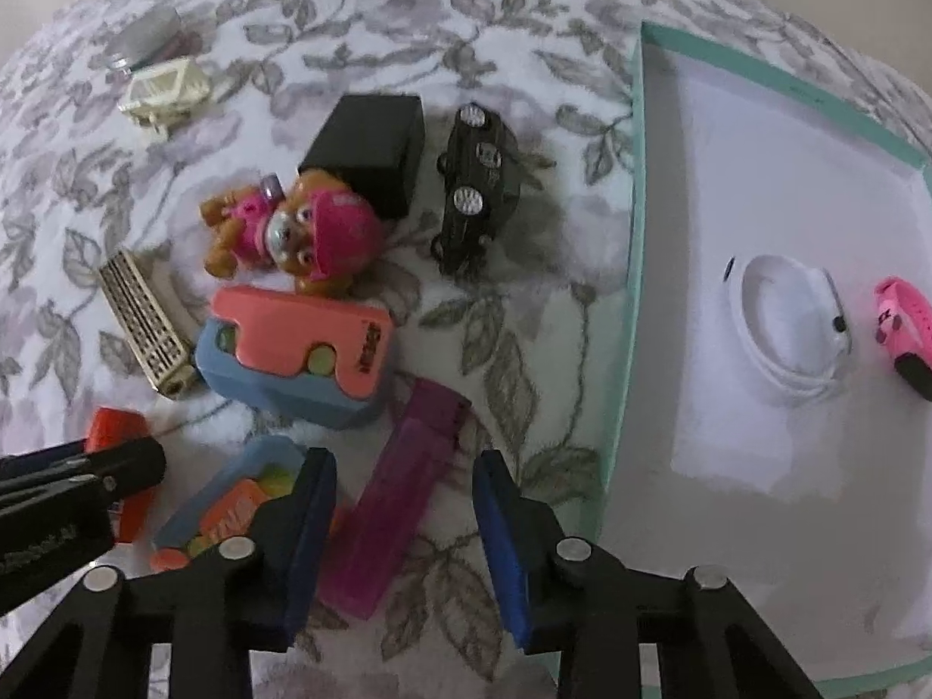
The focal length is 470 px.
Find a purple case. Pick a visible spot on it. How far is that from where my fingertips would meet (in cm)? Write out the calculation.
Where the fingertips would meet: at (403, 466), depth ≈ 12.9 cm
Purple case: at (363, 558), depth ≈ 13.1 cm
Ahead = object depth - fingertip depth = 13.1 - 12.9 = 0.2 cm
Right of the fingertips ≈ -1.2 cm
Down from the fingertips ≈ 3.1 cm
Straight-line distance = √(ahead² + right² + down²) = √(0.2² + (-1.2)² + 3.1²) = 3.3 cm
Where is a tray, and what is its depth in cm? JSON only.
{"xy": [733, 469], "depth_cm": 12.7}
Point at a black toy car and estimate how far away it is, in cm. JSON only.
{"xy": [481, 172], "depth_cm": 15.3}
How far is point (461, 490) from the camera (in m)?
0.144
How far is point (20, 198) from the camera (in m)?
0.251
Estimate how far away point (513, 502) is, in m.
0.094
